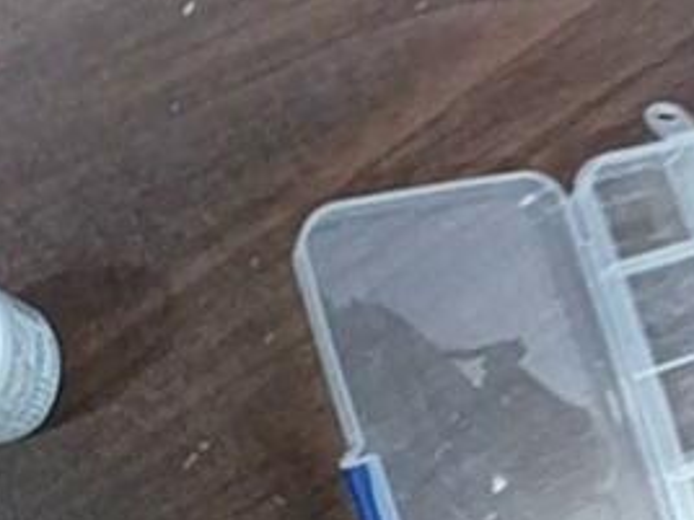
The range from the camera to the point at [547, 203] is 209 millimeters.
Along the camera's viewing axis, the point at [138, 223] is 207 millimeters out.
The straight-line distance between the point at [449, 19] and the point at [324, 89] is 38 millimeters.
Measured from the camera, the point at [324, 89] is 216 millimeters away.
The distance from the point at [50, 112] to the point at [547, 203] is 127 millimeters.
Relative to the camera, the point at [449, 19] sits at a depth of 222 millimeters.
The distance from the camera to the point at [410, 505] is 192 millimeters.
